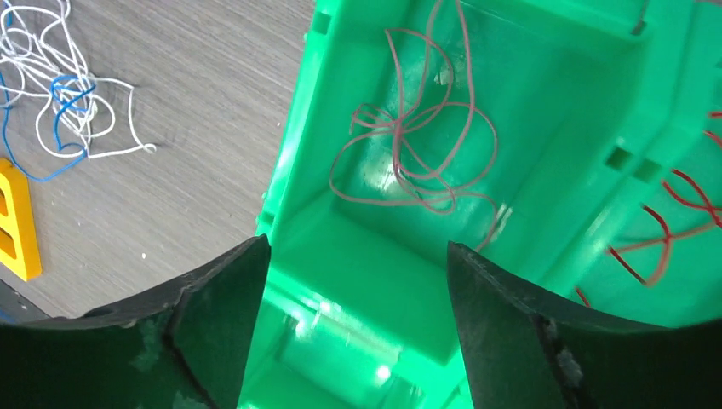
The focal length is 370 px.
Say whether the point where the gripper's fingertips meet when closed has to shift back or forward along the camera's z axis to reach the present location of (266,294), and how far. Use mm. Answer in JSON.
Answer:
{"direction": "forward", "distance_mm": 45}

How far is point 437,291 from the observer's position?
0.217 metres

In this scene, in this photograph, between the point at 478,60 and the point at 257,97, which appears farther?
the point at 257,97

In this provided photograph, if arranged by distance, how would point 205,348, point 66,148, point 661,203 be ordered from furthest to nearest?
point 66,148 → point 661,203 → point 205,348

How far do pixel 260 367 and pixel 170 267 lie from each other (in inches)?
4.99

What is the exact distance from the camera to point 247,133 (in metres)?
0.259

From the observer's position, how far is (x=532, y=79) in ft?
0.612

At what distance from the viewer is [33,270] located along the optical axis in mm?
405

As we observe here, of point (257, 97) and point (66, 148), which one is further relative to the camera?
point (66, 148)

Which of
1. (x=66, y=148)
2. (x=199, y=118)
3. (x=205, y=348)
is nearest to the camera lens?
(x=205, y=348)

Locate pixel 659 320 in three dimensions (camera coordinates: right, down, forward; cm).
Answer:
(16.8, 6.5, 20.7)

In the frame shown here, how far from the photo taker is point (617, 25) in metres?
0.134

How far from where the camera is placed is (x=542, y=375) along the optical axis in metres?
0.071

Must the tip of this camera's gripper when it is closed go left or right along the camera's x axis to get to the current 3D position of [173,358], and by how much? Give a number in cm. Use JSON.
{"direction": "left", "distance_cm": 3.7}

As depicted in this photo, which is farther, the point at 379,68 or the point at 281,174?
the point at 379,68

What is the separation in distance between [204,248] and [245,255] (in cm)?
21.4

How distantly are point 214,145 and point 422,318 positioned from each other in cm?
19.3

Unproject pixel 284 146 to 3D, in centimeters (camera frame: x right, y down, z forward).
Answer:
(-3.4, -2.5, 16.0)

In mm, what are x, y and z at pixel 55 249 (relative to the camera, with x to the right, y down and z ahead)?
(-328, 46, 389)

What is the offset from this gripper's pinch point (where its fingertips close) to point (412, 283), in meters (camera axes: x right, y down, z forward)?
(0.032, 0.028, 0.066)

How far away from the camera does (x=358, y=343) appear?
18.5 cm

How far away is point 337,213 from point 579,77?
15.7 cm

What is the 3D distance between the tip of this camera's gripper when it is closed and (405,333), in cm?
5.9

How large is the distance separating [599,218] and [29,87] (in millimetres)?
429

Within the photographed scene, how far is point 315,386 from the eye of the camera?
1.060 feet

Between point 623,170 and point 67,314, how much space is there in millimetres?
550

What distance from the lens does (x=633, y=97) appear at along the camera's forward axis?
0.115 meters
